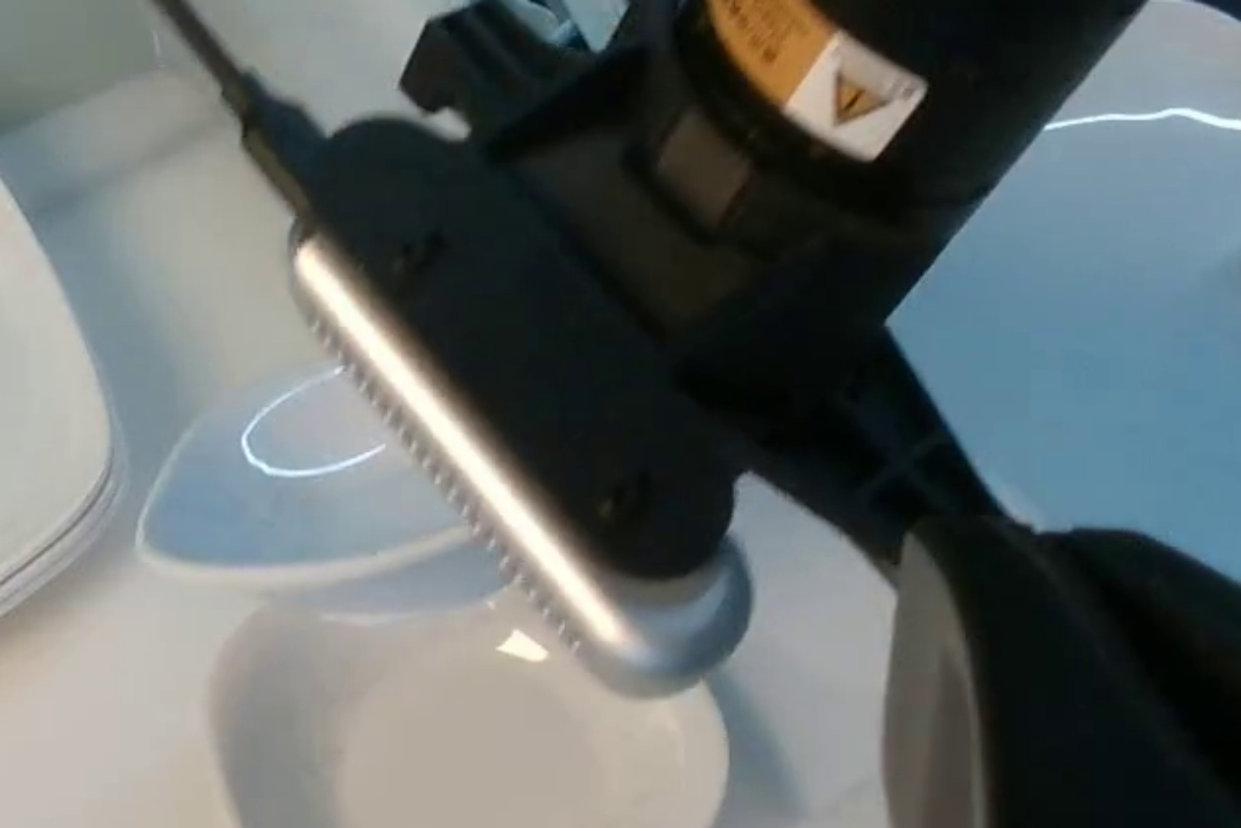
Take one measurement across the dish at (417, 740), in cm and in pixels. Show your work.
True size ≈ 13.9 cm
Opposite edges: (213, 732), (724, 732)
Size in pixels = 724 - 213 = 511 px
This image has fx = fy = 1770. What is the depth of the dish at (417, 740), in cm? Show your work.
Depth = focal length × true size / size in pixels = 1770 × 13.9 / 511 = 48.1 cm
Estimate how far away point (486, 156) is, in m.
0.268
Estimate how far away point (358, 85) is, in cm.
56.4
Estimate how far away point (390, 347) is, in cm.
25.5
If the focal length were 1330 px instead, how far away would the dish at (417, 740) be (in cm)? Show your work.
Depth = focal length × true size / size in pixels = 1330 × 13.9 / 511 = 36.2 cm
